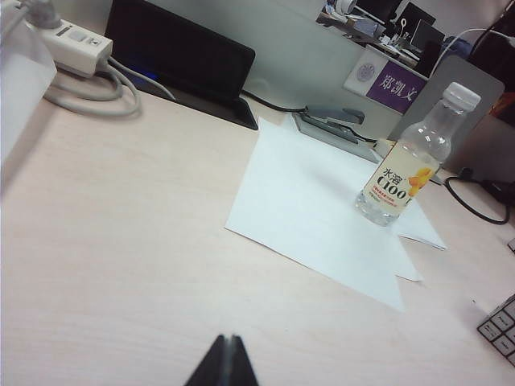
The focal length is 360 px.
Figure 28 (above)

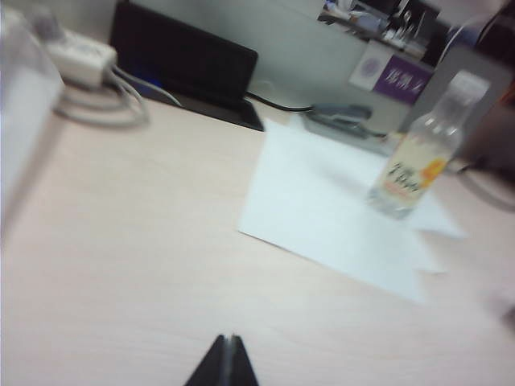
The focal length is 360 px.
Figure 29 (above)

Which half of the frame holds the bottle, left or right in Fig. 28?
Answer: Right
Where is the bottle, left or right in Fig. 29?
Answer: Right
